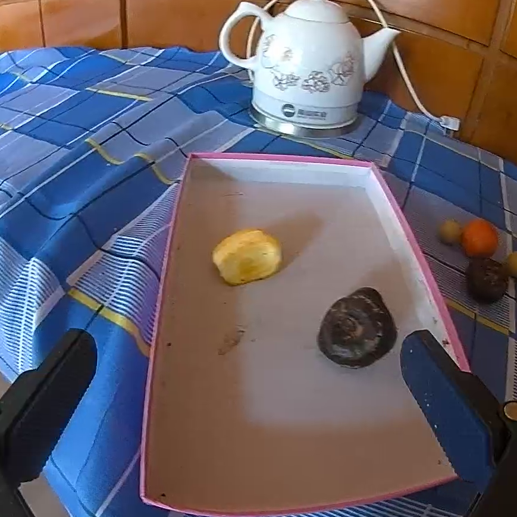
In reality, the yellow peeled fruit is 5.1 centimetres wide.
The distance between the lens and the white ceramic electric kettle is 40.4 centimetres.
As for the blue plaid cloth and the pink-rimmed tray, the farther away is the blue plaid cloth.
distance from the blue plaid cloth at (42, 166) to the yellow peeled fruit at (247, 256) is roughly 28.2 centimetres
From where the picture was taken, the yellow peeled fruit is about 26.1 centimetres away.
